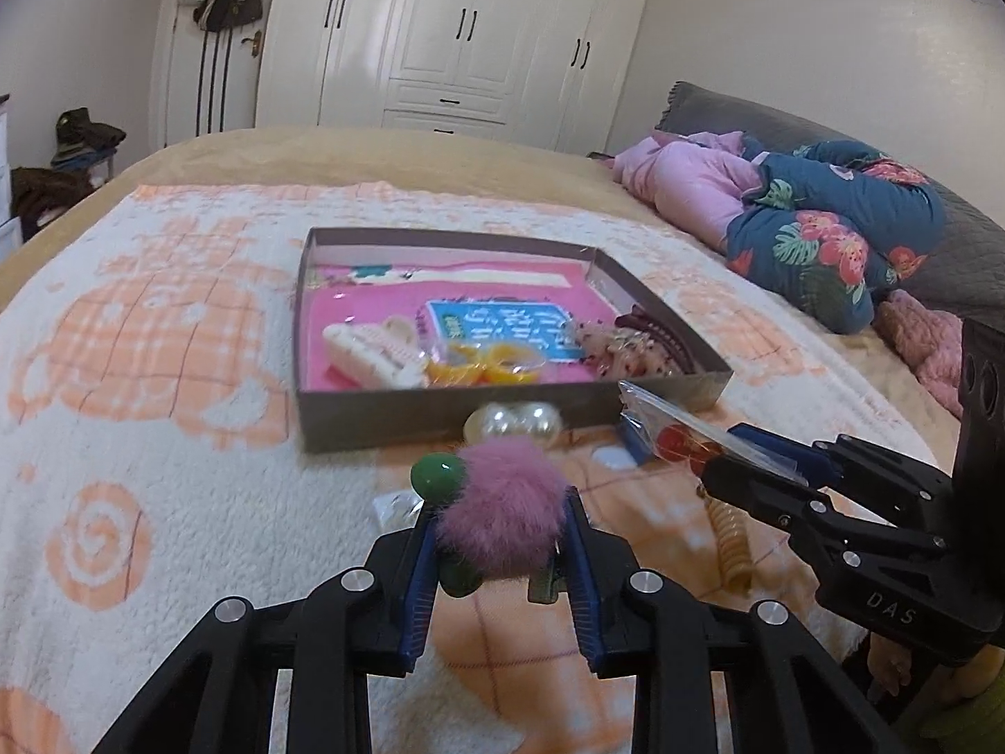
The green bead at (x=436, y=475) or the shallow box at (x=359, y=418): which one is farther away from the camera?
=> My answer is the shallow box.
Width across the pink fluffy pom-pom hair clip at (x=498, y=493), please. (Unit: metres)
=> About 0.032 metres.
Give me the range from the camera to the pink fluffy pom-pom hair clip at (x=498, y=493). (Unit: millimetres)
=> It's 94 millimetres away.
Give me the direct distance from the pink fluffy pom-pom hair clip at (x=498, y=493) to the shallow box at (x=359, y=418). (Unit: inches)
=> The distance is about 4.8 inches.
